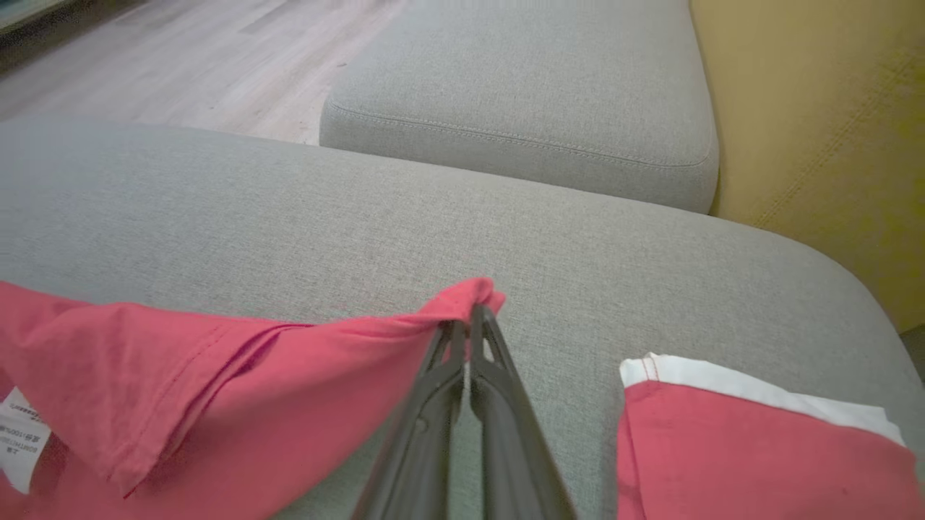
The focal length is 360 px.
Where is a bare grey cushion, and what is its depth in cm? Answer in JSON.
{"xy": [547, 92], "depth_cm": 44.7}
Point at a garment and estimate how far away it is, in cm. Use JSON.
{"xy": [200, 403], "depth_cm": 12.6}
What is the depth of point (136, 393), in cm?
13.5
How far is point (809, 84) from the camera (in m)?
0.332
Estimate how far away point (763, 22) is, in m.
0.436
